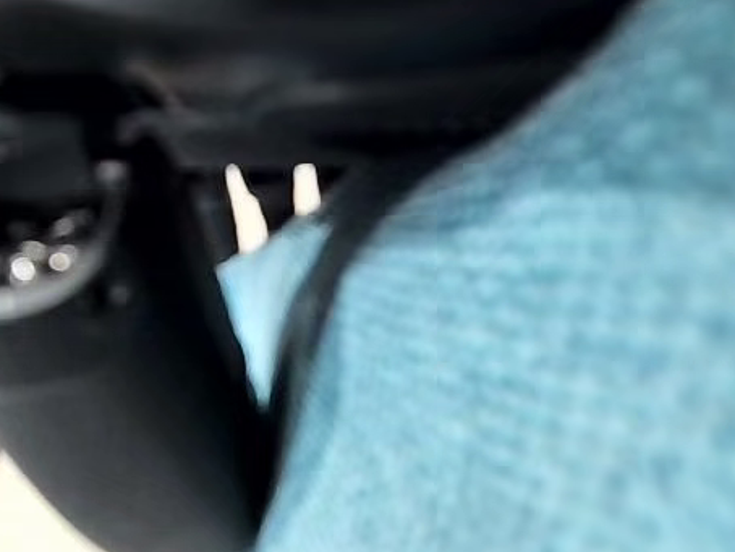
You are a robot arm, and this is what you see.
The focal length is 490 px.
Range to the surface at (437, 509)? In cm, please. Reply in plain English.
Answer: The estimated depth of the surface at (437, 509) from the camera is 6.9 centimeters.
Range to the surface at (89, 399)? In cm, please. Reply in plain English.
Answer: The estimated depth of the surface at (89, 399) from the camera is 6.5 centimeters.
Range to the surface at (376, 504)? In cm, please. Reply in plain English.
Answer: The estimated depth of the surface at (376, 504) from the camera is 7.8 centimeters.
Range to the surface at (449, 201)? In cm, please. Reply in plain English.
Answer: The estimated depth of the surface at (449, 201) from the camera is 7.0 centimeters.
